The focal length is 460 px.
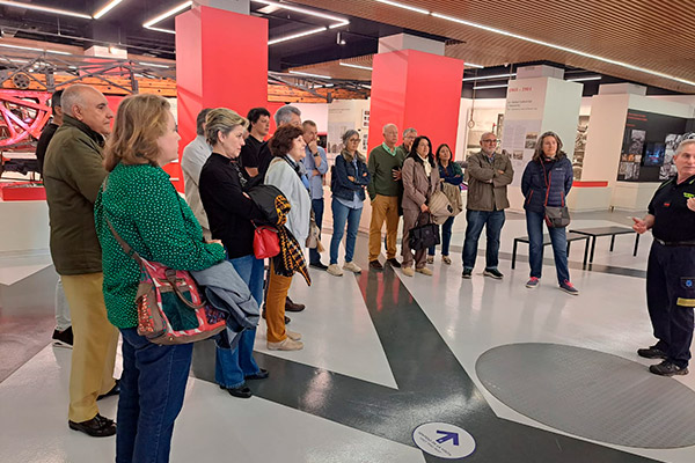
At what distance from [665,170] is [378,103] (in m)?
10.5

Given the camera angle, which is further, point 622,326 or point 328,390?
point 622,326

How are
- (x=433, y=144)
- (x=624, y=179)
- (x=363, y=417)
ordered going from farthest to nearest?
1. (x=624, y=179)
2. (x=433, y=144)
3. (x=363, y=417)

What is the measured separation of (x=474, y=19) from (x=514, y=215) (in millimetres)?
5182

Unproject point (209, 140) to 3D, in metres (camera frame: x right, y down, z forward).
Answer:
(-0.70, -0.46, 2.34)

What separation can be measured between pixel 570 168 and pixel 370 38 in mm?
6491

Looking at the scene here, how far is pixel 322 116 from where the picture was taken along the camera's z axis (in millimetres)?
14102

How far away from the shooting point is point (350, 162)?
523 centimetres

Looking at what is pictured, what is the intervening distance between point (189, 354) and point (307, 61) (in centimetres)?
1168

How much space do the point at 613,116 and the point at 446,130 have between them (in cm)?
687

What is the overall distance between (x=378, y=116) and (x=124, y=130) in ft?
21.7

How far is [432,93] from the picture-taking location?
7672 millimetres

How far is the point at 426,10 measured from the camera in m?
6.23

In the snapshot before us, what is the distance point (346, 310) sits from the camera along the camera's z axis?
4176 mm

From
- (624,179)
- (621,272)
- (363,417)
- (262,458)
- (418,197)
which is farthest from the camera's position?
(624,179)

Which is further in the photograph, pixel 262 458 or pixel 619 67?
pixel 619 67

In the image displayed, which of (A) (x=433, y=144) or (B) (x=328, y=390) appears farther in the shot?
(A) (x=433, y=144)

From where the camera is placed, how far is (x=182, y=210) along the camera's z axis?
5.08 ft

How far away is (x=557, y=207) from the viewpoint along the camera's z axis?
4.82 m

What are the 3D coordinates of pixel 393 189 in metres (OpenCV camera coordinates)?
(0.54, -0.50, 5.43)

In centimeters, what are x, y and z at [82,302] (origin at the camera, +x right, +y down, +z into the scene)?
(-129, 35, 225)

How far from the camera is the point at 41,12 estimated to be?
946 cm

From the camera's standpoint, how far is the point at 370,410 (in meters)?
2.63
